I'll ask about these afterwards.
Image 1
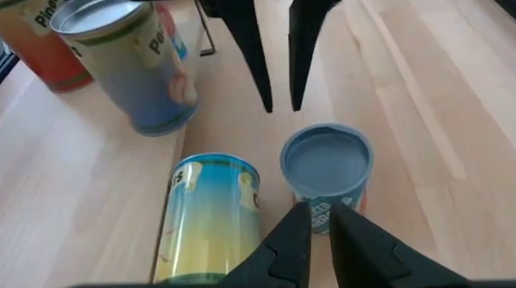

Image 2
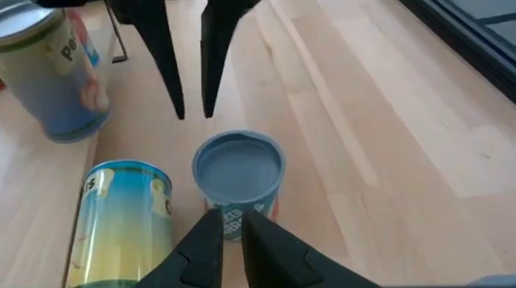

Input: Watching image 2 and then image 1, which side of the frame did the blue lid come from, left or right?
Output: left
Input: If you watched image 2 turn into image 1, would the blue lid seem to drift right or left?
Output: right
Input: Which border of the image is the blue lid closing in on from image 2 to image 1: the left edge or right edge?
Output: right edge
